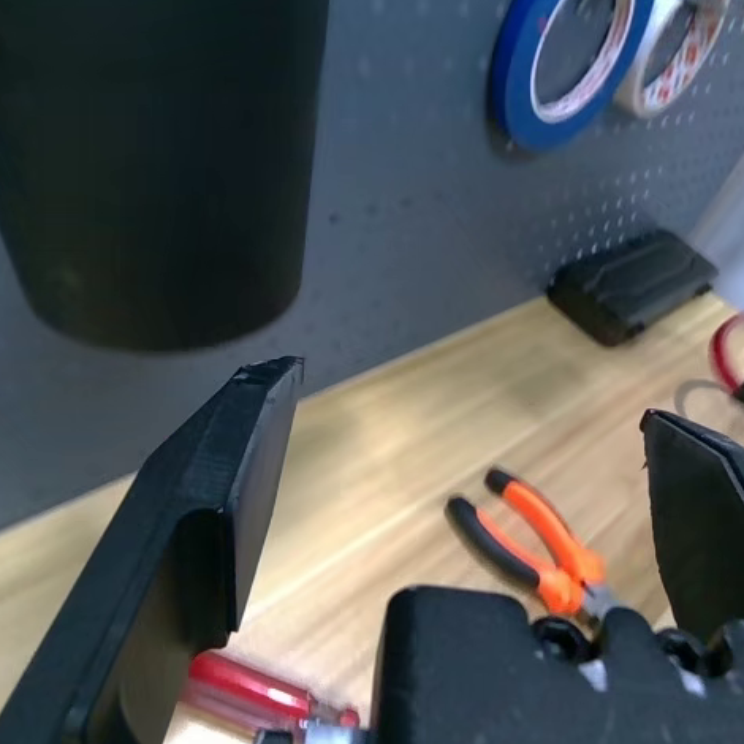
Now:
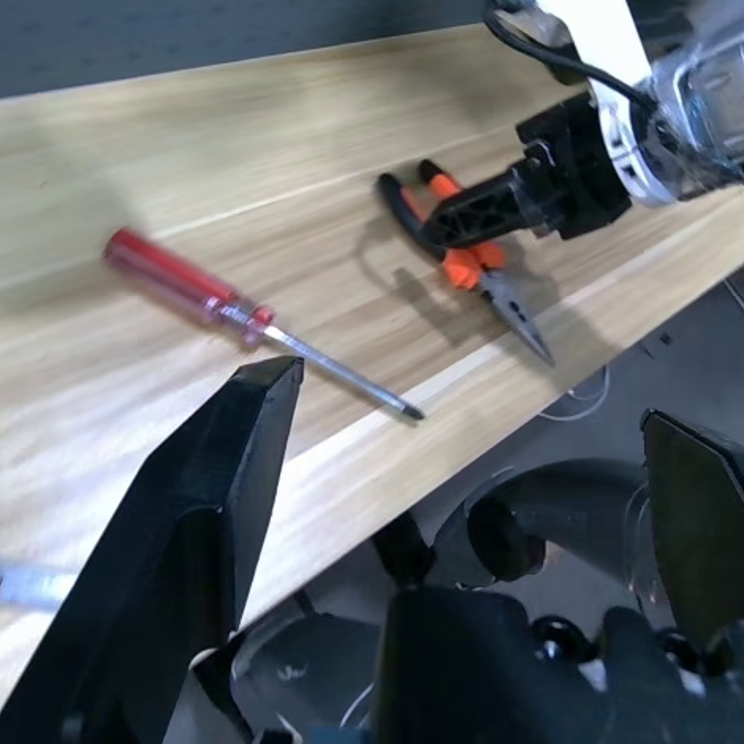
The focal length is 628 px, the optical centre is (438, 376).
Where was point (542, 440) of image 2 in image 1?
hidden
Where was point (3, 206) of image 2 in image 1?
hidden
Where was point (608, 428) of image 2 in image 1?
out of view
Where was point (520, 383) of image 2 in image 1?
out of view
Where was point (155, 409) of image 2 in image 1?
out of view
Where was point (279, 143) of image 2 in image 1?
[340, 485]
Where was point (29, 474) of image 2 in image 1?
out of view
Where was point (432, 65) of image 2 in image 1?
[477, 364]
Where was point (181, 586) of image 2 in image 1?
on the gripper
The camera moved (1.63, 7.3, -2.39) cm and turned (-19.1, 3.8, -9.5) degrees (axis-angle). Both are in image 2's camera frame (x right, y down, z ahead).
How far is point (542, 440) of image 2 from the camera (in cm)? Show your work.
In image 1: hidden, so can't triangulate
Depth ≈ 105.5 cm
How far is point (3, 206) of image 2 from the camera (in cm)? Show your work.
In image 1: hidden, so can't triangulate
Depth ≈ 30.8 cm
